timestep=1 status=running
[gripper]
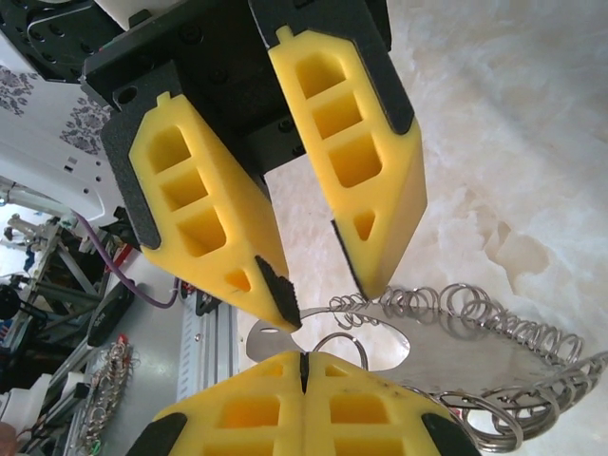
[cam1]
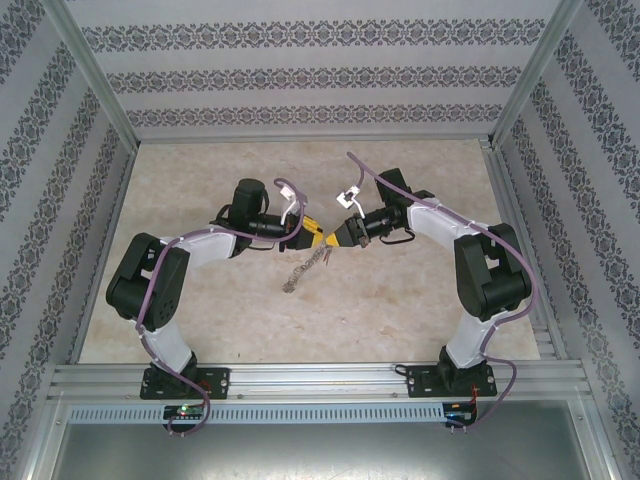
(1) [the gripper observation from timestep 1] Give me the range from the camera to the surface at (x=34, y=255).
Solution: about 128.4 inches
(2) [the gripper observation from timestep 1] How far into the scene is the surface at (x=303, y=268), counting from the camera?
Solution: about 14.2 inches
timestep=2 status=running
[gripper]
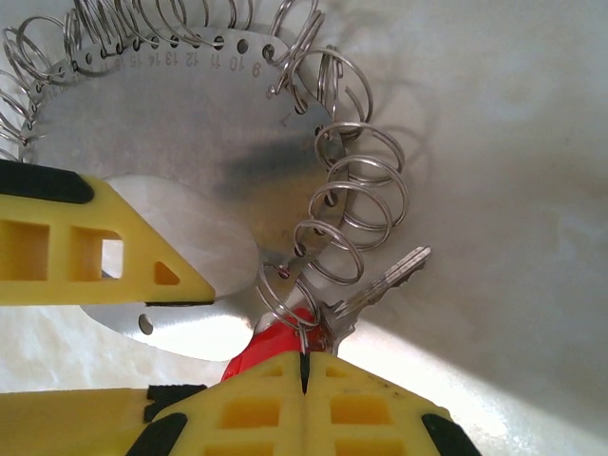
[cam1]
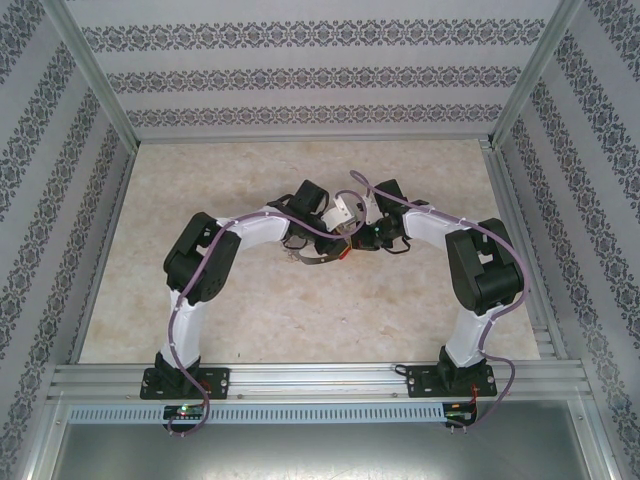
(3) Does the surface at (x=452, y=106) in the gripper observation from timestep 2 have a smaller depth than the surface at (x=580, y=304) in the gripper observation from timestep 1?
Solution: yes
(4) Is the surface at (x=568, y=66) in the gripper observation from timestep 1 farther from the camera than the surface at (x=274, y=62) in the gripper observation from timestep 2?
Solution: yes
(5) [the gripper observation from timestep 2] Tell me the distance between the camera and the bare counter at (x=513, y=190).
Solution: about 3.4 inches
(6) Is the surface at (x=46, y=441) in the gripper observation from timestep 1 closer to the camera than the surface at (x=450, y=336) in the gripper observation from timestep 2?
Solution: no
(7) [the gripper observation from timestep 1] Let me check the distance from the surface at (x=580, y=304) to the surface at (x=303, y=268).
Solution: about 8.9 inches
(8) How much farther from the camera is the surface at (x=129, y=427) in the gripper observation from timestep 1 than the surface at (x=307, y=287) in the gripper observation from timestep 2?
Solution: 16.1 inches
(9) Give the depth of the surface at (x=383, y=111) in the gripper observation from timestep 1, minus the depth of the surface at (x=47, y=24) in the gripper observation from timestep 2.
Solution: -3.1 inches
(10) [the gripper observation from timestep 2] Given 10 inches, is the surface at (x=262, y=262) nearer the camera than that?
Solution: yes
